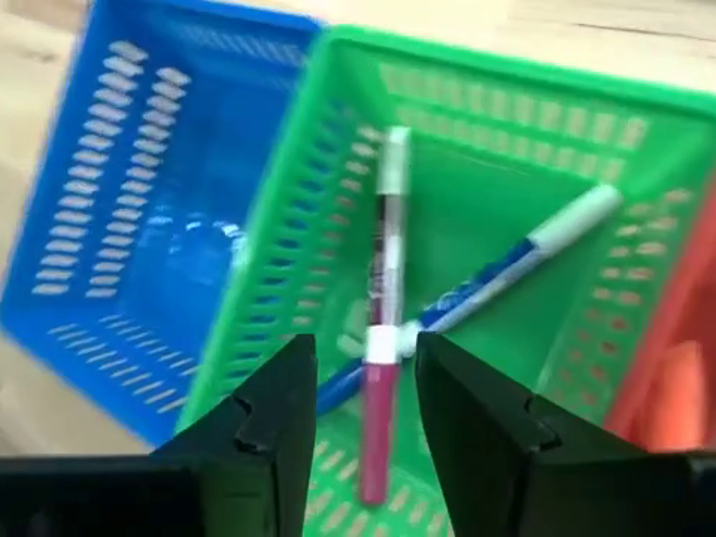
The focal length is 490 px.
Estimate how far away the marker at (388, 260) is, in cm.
17.4
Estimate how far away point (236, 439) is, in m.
0.062
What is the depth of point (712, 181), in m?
0.106
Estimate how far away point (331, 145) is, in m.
0.169
